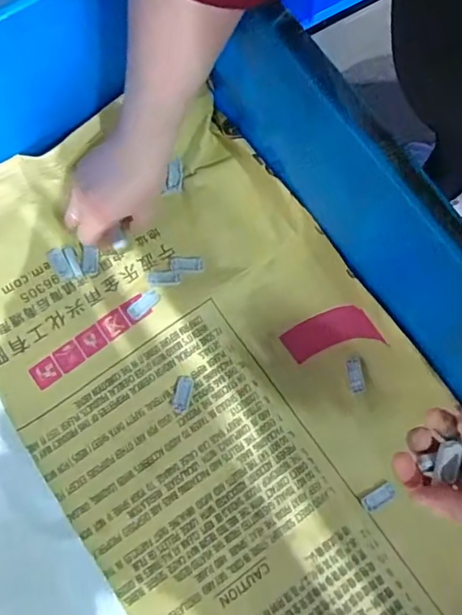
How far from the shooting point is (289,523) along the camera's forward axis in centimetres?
47.9

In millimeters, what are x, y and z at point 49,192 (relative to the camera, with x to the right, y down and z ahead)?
(-184, -116, 529)

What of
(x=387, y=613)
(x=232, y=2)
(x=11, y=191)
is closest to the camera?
(x=232, y=2)

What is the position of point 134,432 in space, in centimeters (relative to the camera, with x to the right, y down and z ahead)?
(-9.5, 12.5, 50.5)

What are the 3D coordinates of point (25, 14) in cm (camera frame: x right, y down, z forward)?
(-14.8, -21.1, 38.0)

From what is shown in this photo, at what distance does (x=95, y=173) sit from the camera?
44.8 cm

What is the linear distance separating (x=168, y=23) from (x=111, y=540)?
0.44 metres

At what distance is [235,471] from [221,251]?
0.23 meters

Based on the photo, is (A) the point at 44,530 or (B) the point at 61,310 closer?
(A) the point at 44,530

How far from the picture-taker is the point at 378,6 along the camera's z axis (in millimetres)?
624

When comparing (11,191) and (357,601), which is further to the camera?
(11,191)

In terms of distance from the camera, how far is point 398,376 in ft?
1.65

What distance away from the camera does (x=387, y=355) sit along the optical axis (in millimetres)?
508

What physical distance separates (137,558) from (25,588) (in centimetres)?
9.7

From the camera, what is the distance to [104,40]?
0.44 m

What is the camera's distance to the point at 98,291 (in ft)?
1.78

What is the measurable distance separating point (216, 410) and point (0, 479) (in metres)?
0.21

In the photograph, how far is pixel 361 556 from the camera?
47.0 centimetres

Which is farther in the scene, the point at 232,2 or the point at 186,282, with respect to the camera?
the point at 186,282

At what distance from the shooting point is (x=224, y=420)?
0.51 metres

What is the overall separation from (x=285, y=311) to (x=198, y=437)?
0.513 feet

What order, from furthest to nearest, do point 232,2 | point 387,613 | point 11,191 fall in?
point 11,191 > point 387,613 > point 232,2

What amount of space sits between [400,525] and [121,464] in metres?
0.28
